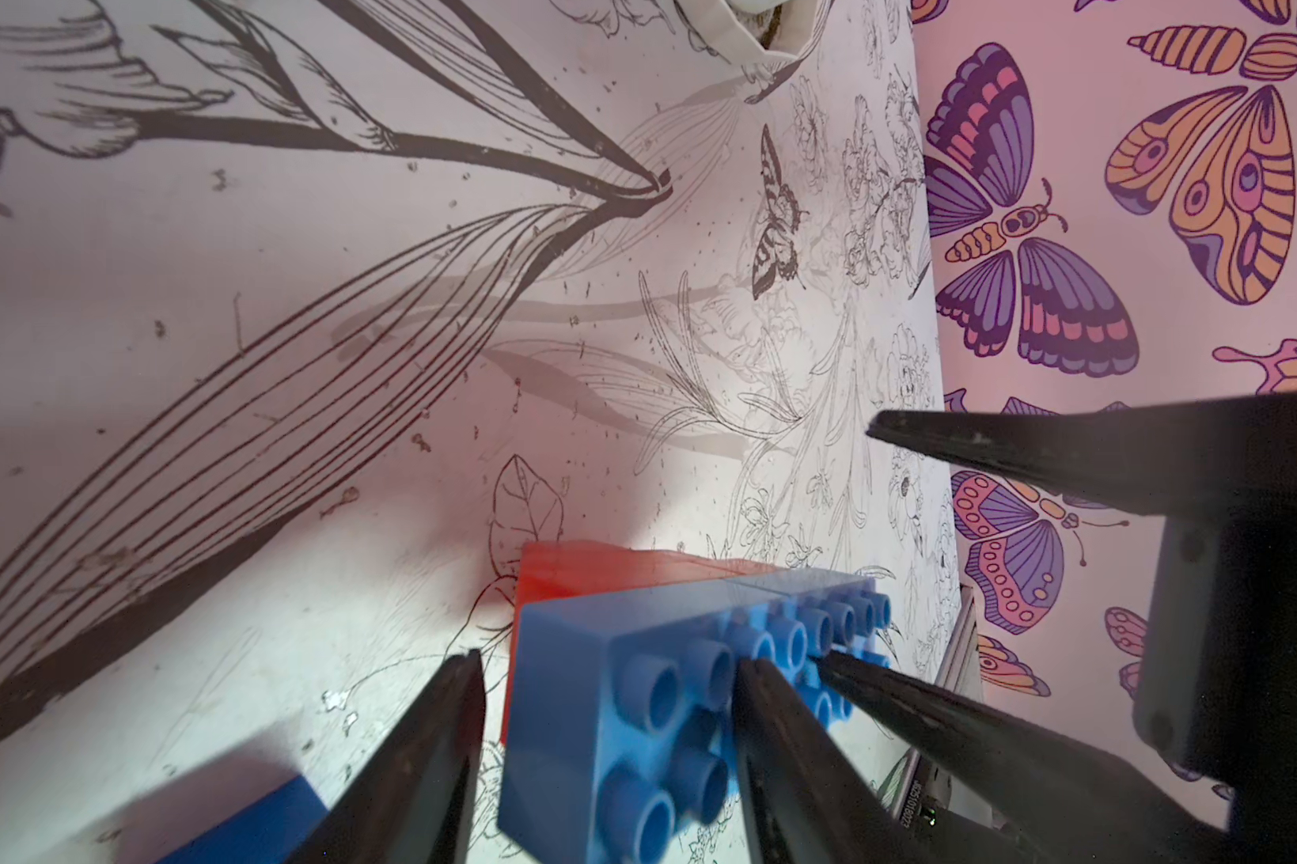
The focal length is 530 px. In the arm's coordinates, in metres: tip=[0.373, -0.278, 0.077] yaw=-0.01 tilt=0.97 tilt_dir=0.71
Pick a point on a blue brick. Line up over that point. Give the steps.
Blue brick: at (619, 725)
Spot straight below the gripper: (613, 687)
Offset right in the picture: about -0.015 m
Offset up in the picture: about 0.003 m
Picture right, in the arm's axes = (cos(yaw), sin(yaw)) = (cos(-0.01), sin(-0.01)) = (1.000, -0.010)
Picture up, in the arm's axes = (-sin(yaw), cos(yaw)) = (0.010, 1.000)
Move = offset right * picture right + offset up * picture up = -0.015 * (1.000, -0.010) + 0.003 * (0.010, 1.000) = (-0.015, 0.003) m
New position = tip + move = (0.373, -0.278) + (-0.015, 0.003) = (0.358, -0.275) m
Distance to move = sqrt((-0.015)^2 + 0.003^2) = 0.015 m
Lined up before moving (within 0.02 m)? 0.015 < 0.02, so yes
